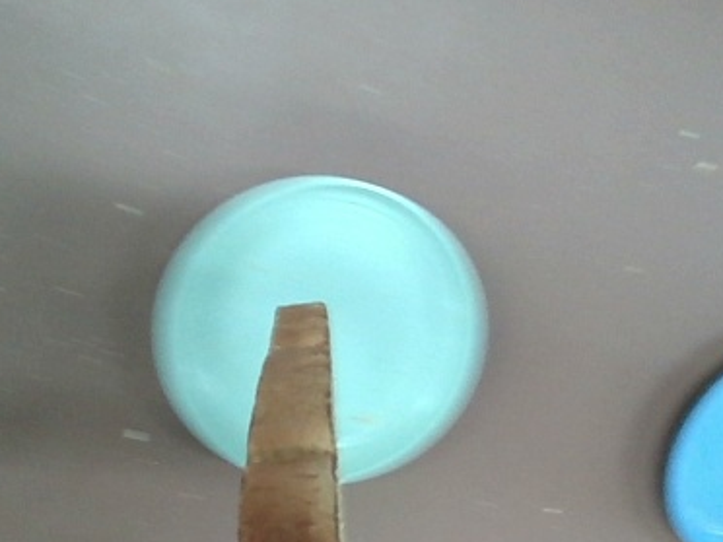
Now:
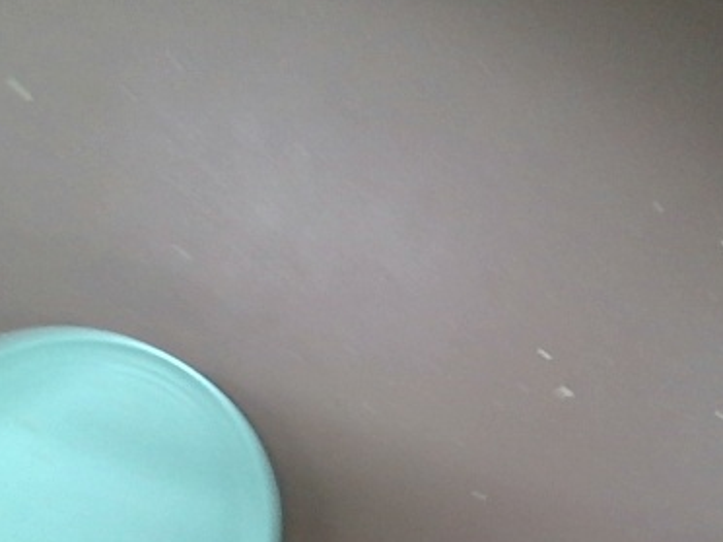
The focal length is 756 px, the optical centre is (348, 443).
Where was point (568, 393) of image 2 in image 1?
[709, 167]
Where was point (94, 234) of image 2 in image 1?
[297, 84]
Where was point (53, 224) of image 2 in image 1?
[261, 80]
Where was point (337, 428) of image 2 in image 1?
[515, 229]
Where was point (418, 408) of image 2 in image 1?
[583, 200]
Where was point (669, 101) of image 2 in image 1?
out of view
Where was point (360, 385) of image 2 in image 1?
[534, 187]
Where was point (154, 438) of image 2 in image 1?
[369, 262]
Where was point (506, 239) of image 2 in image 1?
[657, 29]
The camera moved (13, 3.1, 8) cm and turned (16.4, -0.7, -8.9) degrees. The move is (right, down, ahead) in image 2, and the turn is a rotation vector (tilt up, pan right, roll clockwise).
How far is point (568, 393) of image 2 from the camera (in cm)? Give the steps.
In image 1: (709, 167)
Lens distortion: small
Without the rotation = (709, 167) rotated by (-16.4, 0.7, 8.9) degrees = (723, 449)
Disparity in x = 723 - 568 = 155 px
Pixels from centre = 723 - 348 = 375 px
Depth = (focal length × move right - pixels from centre × move ahead) / disparity = (756 × 13 - 375 × 8) / 155 = (9828 - 3000) / 155 = 6828 / 155 = 44.1 cm
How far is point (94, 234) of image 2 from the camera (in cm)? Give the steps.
In image 1: (297, 84)
Lens distortion: small
Without the rotation = (297, 84) rotated by (-16.4, 0.7, 8.9) degrees = (346, 320)
Disparity in x = 346 - 94 = 252 px
Pixels from centre = 346 - 348 = -2 px
Depth = (focal length × move right - pixels from centre × move ahead) / disparity = (756 × 13 - (-2) × 8) / 252 = (9828 - (-16)) / 252 = 9844 / 252 = 39.1 cm
